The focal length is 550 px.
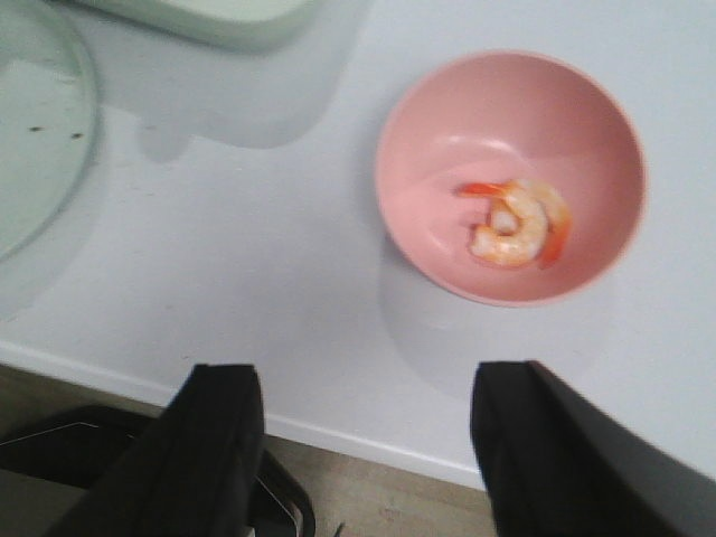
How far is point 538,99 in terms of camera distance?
0.997ft

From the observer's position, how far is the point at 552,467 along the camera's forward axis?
83mm

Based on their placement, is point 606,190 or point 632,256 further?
point 632,256

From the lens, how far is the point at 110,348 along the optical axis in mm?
297

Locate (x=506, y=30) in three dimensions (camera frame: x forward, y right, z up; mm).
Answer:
(361, 99, 146)

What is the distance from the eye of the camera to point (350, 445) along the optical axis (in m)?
0.293

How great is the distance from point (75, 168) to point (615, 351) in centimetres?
32.0

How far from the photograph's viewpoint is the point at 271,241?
12.49 inches

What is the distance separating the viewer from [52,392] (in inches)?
40.50

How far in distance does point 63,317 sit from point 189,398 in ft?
0.787

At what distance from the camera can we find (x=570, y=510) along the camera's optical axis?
0.247ft

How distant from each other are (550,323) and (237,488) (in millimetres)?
261

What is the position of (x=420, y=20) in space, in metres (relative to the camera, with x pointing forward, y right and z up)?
(0.359, 0.042, 0.152)

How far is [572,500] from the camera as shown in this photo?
3.02 inches

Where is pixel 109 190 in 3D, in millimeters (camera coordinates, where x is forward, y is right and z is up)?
(317, -140, 37)

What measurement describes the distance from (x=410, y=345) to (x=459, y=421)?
0.048 meters

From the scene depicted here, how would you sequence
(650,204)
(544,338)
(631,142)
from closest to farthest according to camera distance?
(631,142), (544,338), (650,204)

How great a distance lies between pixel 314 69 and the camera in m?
0.346

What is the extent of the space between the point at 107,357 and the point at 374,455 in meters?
0.151

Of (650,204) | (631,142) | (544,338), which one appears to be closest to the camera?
(631,142)

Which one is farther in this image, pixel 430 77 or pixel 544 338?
pixel 544 338

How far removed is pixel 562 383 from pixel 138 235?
0.269 metres
